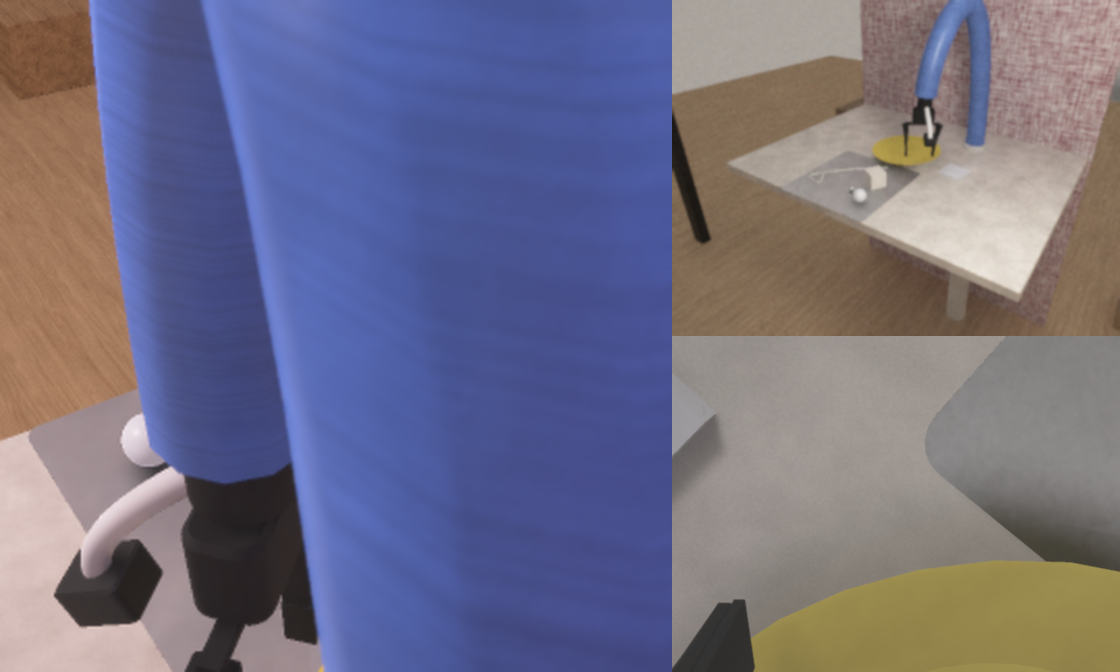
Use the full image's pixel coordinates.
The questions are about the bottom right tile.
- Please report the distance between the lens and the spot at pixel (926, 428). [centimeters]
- 13 centimetres from the camera.
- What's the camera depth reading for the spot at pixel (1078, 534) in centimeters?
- It's 15 centimetres away.
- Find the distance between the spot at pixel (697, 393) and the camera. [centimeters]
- It's 12 centimetres away.
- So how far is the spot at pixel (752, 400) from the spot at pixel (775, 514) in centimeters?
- Roughly 3 centimetres in a straight line.
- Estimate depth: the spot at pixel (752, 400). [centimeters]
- It's about 13 centimetres away.
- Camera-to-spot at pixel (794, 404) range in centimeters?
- It's 13 centimetres away.
